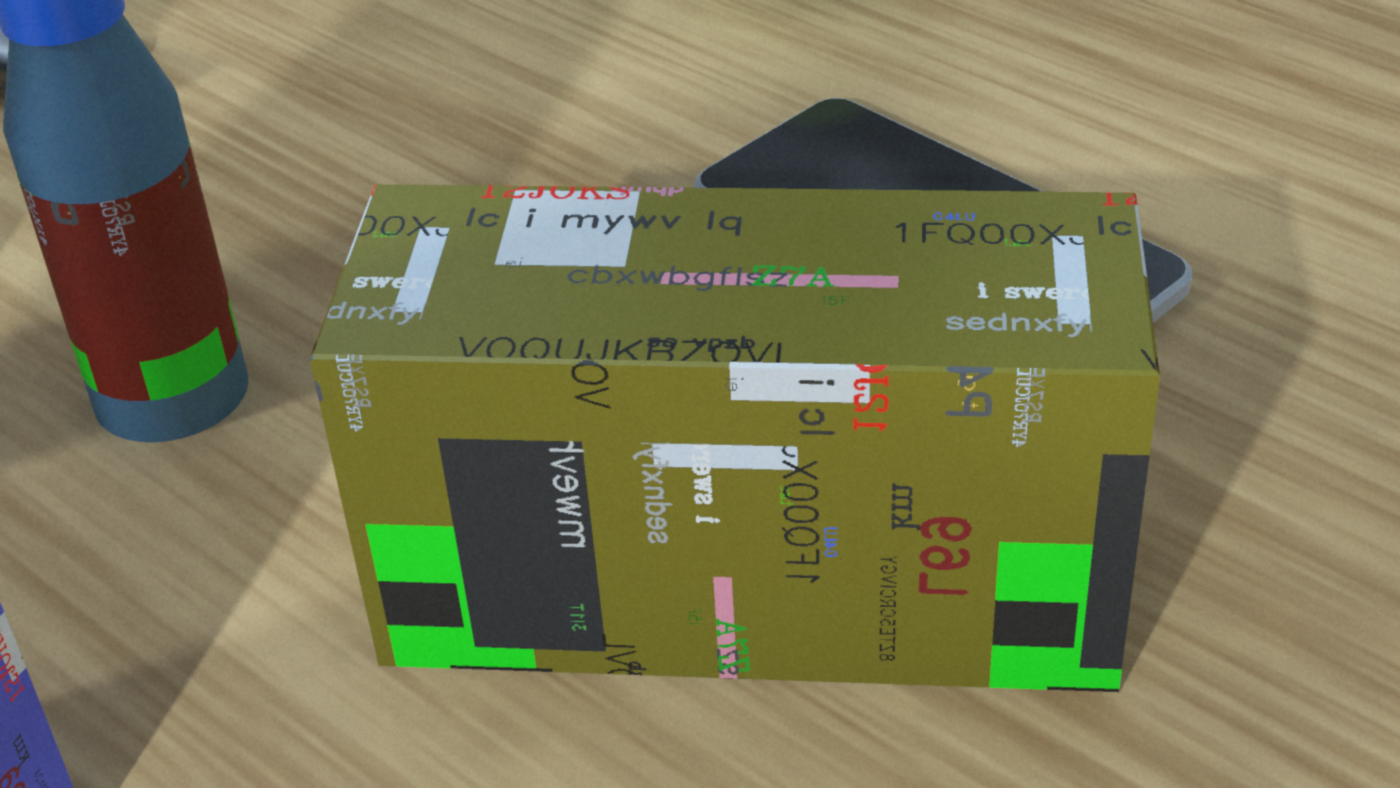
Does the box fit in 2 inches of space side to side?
No
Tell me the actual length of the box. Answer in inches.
6.9
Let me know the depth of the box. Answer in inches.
16.6
